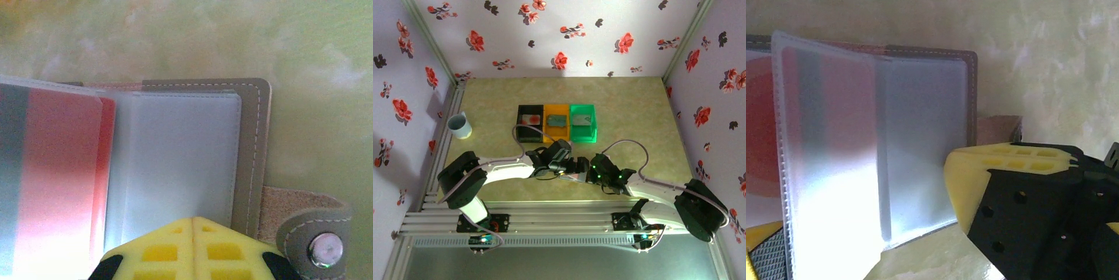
Prompt: How far is the spot at (1023, 72) to the card holder located at (923, 117)?
[A] 9.8 centimetres
[B] 16.7 centimetres
Response: A

Prompt: What distance separates the card holder located at (923, 117) from the camera?
[A] 15.6 centimetres
[B] 4.2 centimetres
[C] 8.1 centimetres
[D] 2.2 centimetres
Response: A

Prompt: Out of the spot at (1023, 72) and the spot at (904, 242), which is closer in?
[A] the spot at (1023, 72)
[B] the spot at (904, 242)
Response: B

Prompt: In this picture, how far from the camera is the spot at (757, 85)?
[A] 17.9 centimetres
[B] 11.0 centimetres
Response: B

Prompt: Let me know how far beyond the spot at (1085, 169) the spot at (1008, 90) sits along the viewing direction.
[A] 7.9 centimetres
[B] 4.3 centimetres
[C] 25.9 centimetres
[D] 14.3 centimetres
Response: A

